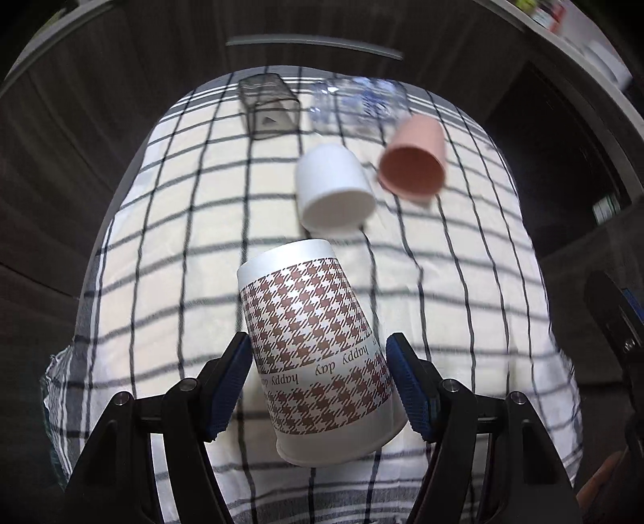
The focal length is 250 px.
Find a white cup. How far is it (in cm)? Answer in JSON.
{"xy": [331, 187], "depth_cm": 18.1}
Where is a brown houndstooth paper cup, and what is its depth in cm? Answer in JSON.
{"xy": [313, 347], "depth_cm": 8.8}
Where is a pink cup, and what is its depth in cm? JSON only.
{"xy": [414, 156], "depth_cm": 24.1}
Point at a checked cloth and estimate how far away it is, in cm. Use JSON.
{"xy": [180, 225], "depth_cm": 22.6}
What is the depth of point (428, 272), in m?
0.24
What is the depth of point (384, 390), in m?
0.09
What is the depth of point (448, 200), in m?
0.27
